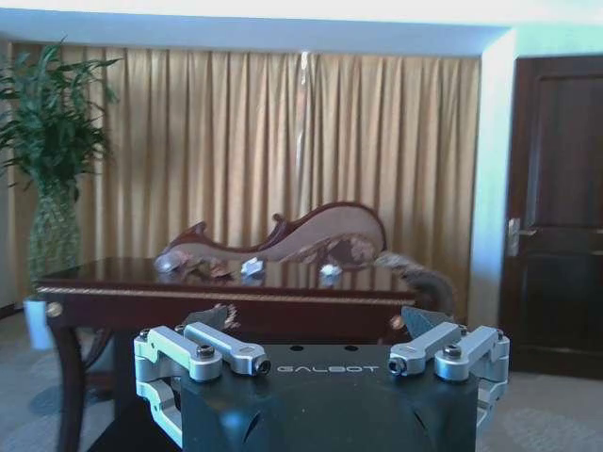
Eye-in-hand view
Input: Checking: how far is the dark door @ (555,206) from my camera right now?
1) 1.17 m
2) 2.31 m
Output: 2) 2.31 m
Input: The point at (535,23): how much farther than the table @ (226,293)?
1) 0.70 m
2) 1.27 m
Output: 2) 1.27 m
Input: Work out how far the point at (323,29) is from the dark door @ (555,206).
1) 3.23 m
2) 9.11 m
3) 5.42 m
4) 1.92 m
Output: 4) 1.92 m
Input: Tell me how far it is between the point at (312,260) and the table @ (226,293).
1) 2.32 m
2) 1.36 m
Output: 2) 1.36 m
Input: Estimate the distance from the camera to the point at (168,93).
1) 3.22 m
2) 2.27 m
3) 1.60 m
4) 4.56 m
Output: 1) 3.22 m
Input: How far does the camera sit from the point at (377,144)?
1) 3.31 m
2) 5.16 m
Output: 1) 3.31 m
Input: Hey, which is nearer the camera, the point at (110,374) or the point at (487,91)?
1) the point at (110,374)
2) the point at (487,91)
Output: 1) the point at (110,374)
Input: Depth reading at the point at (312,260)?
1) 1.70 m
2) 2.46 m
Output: 2) 2.46 m
